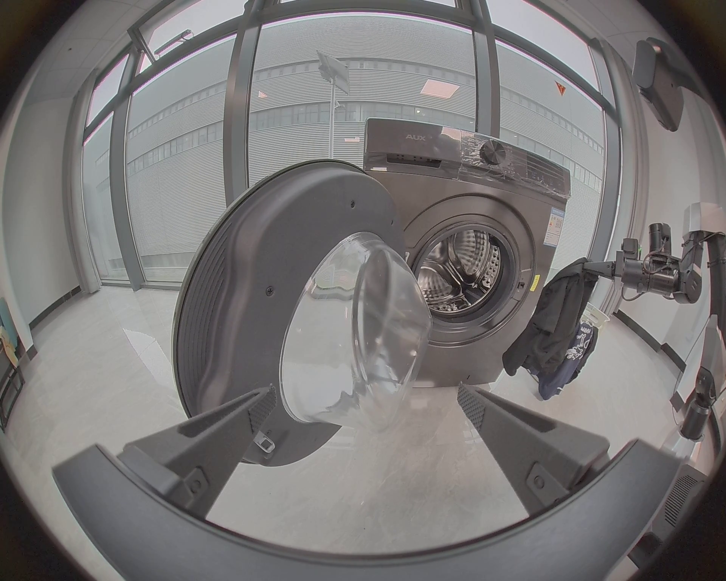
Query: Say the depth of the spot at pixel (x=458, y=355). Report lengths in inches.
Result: 24.1 in
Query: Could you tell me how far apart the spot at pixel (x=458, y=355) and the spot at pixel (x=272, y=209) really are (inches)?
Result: 26.9 in
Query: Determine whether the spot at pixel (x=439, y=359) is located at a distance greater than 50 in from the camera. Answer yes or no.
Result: no
